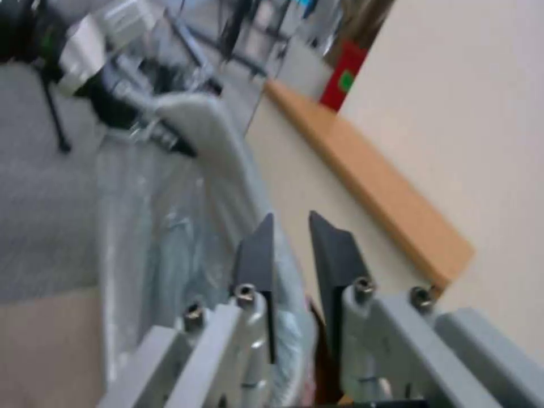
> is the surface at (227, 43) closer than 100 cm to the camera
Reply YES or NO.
NO
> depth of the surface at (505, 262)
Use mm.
570 mm
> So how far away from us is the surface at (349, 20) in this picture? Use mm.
1203 mm
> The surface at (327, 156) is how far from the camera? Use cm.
45.1 cm
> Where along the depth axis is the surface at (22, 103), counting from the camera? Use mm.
811 mm
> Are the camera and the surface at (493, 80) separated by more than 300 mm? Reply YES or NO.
YES
